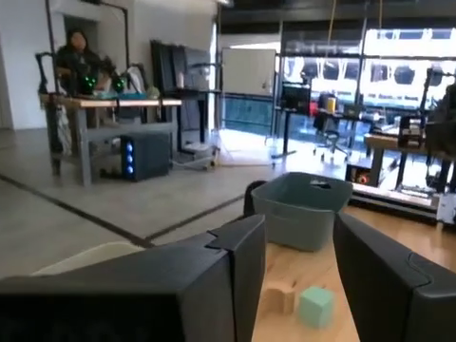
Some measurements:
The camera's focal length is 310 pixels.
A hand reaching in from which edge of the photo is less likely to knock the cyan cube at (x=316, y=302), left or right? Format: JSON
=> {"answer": "left"}
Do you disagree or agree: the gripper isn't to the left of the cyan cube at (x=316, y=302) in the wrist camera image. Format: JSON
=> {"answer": "disagree"}
